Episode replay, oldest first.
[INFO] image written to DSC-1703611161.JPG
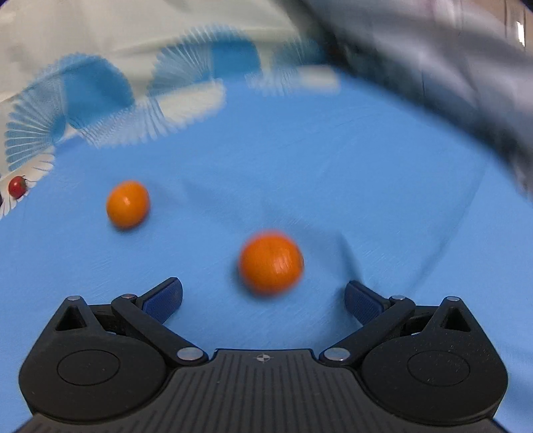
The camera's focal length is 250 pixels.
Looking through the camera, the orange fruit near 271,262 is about 13 cm away.
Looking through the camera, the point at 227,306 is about 13 cm away.
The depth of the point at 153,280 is 15 cm.
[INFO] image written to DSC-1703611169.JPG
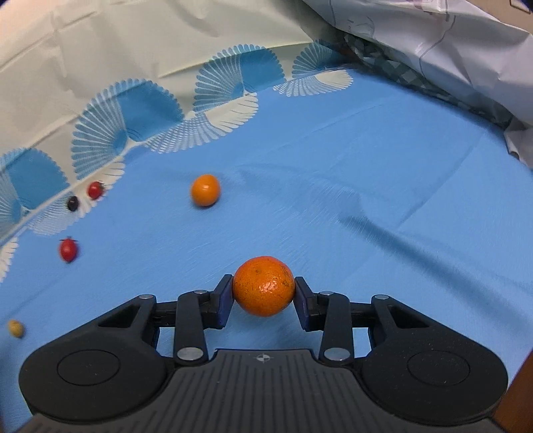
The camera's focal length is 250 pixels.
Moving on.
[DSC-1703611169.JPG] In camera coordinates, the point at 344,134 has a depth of 35 cm.
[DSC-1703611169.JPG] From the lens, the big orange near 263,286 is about 12 cm away.
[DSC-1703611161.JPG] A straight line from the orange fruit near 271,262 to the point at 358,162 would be 17 cm long.
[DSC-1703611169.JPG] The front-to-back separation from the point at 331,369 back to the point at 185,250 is 20 cm.
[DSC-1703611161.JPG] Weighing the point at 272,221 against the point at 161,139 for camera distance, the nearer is the point at 272,221.
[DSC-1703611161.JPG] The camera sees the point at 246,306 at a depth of 14 cm.
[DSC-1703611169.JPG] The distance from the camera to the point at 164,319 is 9 cm.
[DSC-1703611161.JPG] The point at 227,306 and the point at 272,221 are 7 cm apart.
